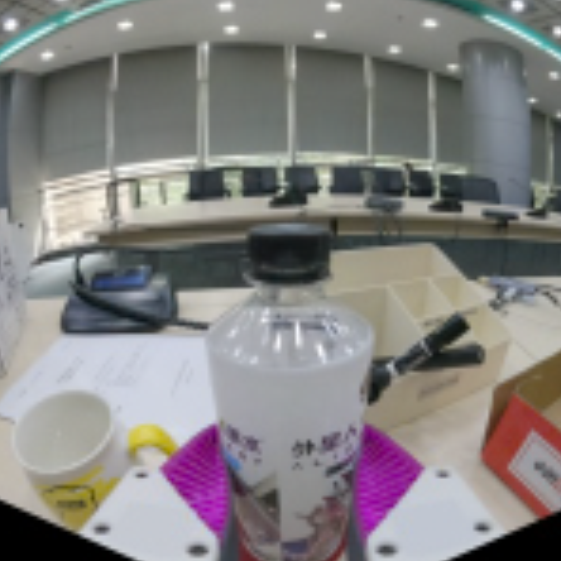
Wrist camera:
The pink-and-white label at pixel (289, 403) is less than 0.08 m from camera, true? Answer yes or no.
No.
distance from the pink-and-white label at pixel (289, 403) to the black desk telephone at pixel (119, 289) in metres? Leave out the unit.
0.48
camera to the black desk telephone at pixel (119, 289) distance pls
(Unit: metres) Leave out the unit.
0.50
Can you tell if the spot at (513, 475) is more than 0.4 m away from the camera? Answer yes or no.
No.
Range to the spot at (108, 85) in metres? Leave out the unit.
3.84
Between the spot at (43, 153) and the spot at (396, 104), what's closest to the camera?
spot at (43, 153)
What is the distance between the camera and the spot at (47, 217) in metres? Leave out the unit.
4.23
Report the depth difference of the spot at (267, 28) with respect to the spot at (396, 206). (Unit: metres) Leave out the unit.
2.04
